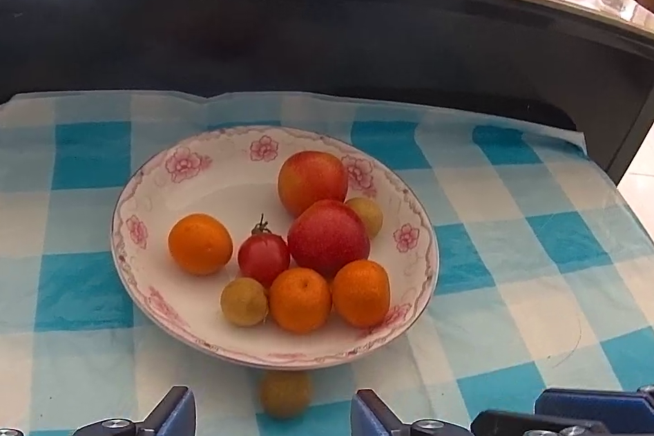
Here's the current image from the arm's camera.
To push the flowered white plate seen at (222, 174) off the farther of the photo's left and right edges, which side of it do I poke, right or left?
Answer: left
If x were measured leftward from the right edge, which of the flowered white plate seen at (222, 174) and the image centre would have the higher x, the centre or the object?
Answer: the object
